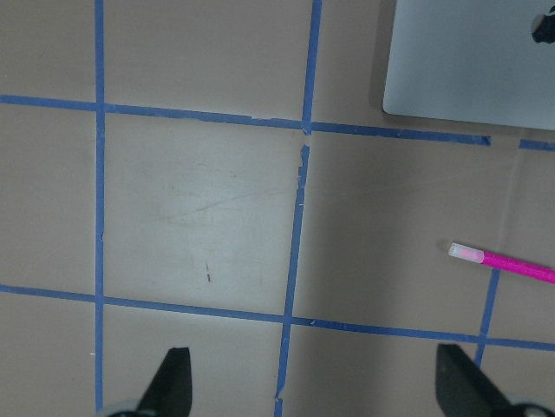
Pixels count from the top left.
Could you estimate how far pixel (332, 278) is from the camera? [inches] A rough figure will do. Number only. 19
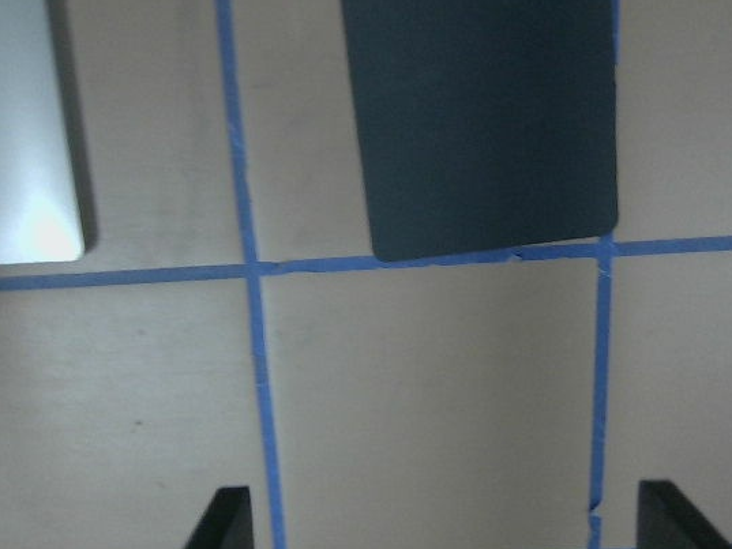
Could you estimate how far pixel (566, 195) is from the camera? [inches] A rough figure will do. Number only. 16
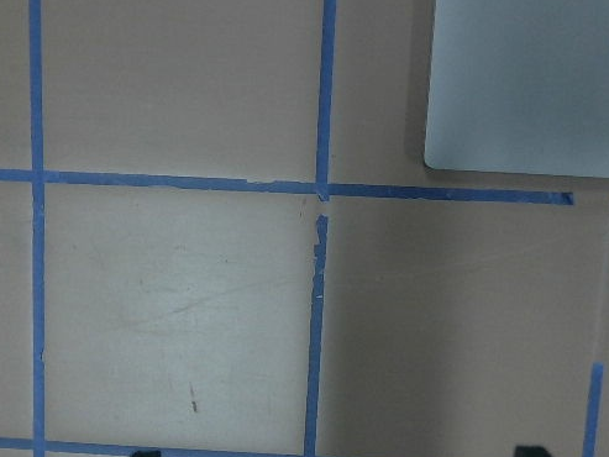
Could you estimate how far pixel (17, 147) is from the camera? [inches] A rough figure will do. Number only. 19
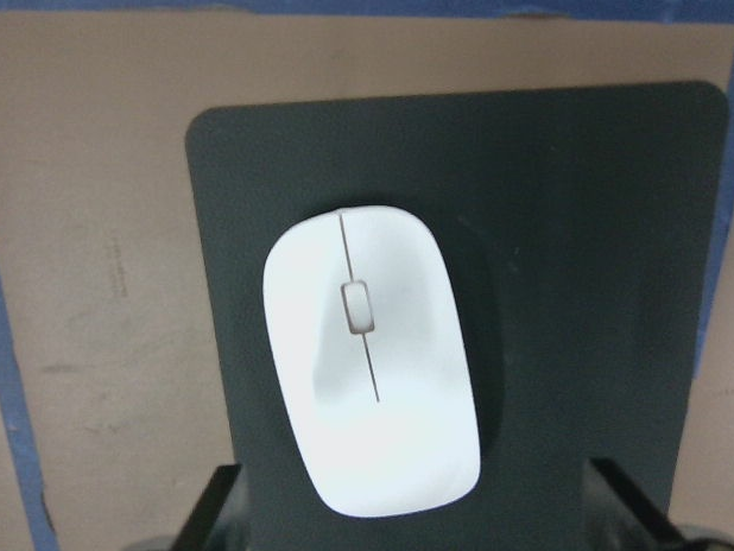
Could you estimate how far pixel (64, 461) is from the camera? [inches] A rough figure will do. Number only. 8
